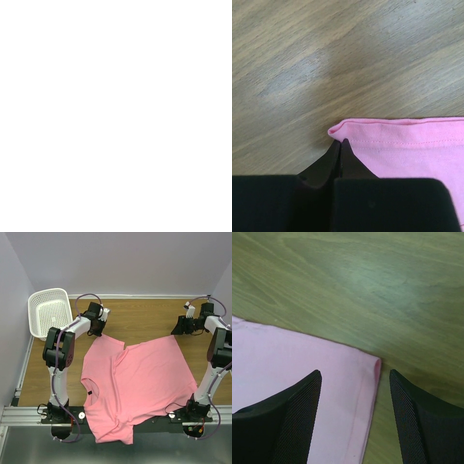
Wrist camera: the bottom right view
**how much to nudge the hand left or right for the pink fabric located at x=264, y=362
Give it in centimeters. Answer in JSON. Use signs: + is left.**
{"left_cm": 12.8}

**The pink fabric located at x=264, y=362 is how far from the camera? Give it in centimeters. Answer in JSON.**
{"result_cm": 26.0}

